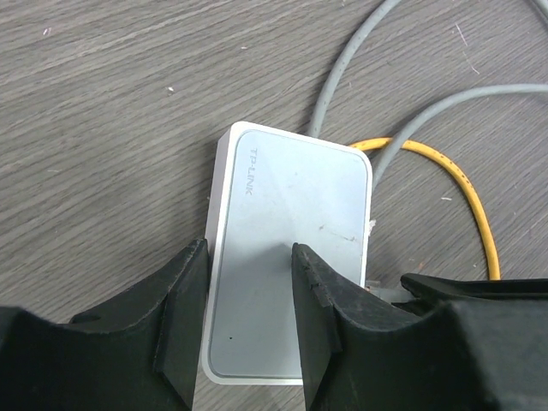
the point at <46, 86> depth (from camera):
0.14 m
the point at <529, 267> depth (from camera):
0.28 m
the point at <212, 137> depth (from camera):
0.18 m
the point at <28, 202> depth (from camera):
0.14 m
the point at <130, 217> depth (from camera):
0.16 m
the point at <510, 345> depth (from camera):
0.03 m
